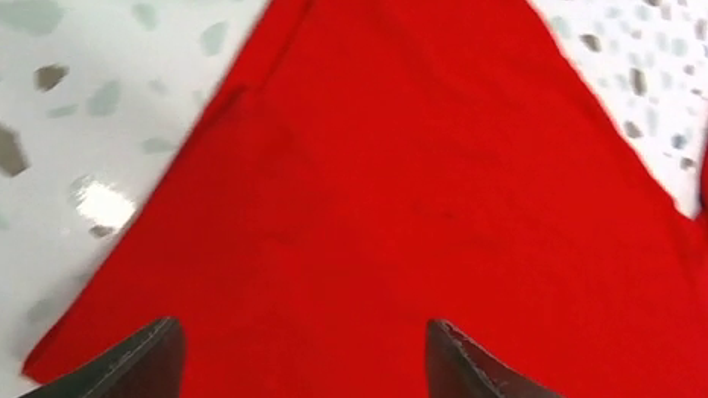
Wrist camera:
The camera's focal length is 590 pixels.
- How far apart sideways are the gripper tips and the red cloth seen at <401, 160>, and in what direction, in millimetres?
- right 45 millimetres
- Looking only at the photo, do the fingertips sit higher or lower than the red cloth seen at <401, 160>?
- lower
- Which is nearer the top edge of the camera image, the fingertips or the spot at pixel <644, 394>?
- the fingertips
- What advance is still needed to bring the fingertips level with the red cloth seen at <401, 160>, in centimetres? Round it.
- 16 centimetres
